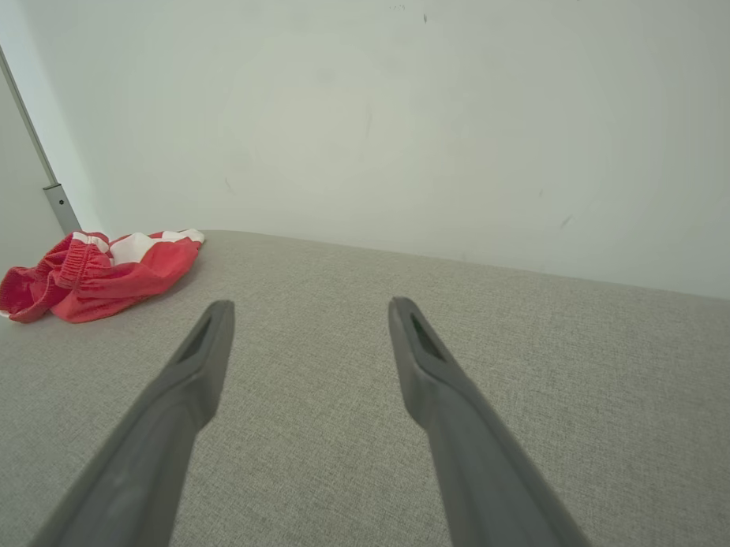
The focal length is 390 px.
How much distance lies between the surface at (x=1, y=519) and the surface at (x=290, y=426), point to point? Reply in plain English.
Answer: They're about 18.4 centimetres apart.
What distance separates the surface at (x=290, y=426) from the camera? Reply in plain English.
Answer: Estimated at 22.8 centimetres.
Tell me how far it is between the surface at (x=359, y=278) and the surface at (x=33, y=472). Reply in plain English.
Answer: The distance is about 30.0 centimetres.
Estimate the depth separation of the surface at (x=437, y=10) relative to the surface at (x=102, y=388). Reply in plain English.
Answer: I'd say 21.3 centimetres.
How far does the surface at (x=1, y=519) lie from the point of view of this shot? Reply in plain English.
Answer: It's roughly 19.3 centimetres from the lens.
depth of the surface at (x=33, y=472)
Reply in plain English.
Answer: Its depth is about 21.8 centimetres.
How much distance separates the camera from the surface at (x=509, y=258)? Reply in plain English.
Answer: About 57.1 centimetres.
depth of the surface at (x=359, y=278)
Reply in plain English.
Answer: Close to 39.0 centimetres.
